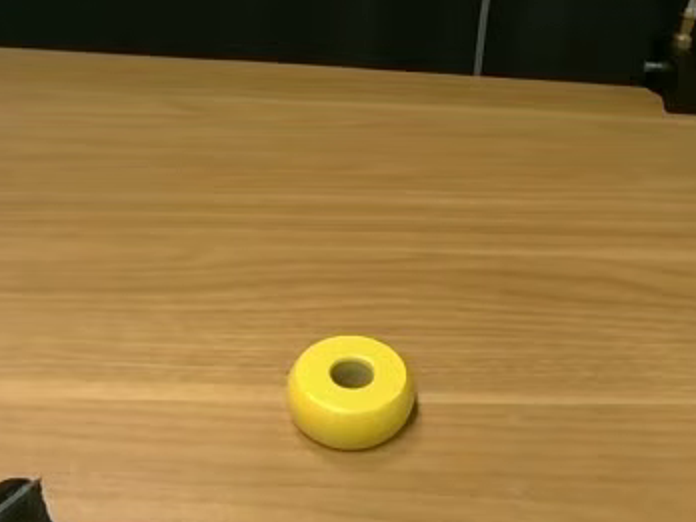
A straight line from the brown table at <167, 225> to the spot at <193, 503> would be 7.0 inches long.
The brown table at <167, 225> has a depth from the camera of 16.2 inches.
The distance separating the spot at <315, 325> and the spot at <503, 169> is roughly 7.6 inches.
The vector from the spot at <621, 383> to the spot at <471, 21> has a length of 16.3 inches.
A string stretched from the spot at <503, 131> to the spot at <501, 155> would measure 1.4 inches.
